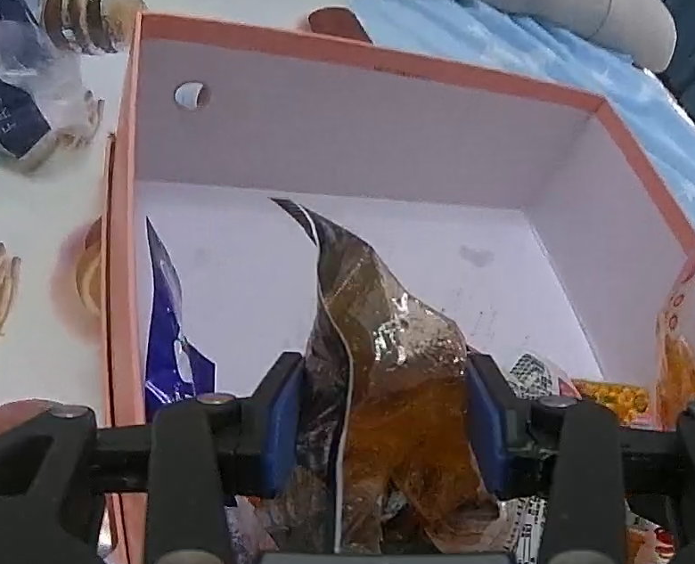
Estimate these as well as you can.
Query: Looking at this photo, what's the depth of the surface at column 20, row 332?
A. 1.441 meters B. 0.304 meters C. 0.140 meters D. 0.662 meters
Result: B
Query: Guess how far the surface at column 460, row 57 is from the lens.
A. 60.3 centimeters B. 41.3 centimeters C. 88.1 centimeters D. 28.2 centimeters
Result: A
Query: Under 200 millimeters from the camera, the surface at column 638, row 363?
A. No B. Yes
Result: A
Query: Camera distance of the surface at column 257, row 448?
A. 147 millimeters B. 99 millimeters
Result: B
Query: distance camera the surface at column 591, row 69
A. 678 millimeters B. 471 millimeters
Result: A
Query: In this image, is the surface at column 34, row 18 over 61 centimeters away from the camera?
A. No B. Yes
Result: A
